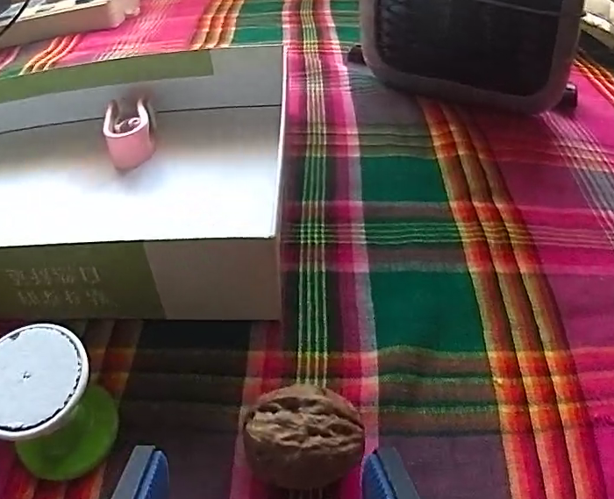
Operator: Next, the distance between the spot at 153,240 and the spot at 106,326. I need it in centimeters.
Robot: 4.3 cm
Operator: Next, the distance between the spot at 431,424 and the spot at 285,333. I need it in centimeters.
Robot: 5.4 cm
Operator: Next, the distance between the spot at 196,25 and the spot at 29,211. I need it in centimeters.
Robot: 24.6 cm
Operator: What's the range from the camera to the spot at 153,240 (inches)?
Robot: 5.8 in
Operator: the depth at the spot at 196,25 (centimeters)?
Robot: 40.1 cm
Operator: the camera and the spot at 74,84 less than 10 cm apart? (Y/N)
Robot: N
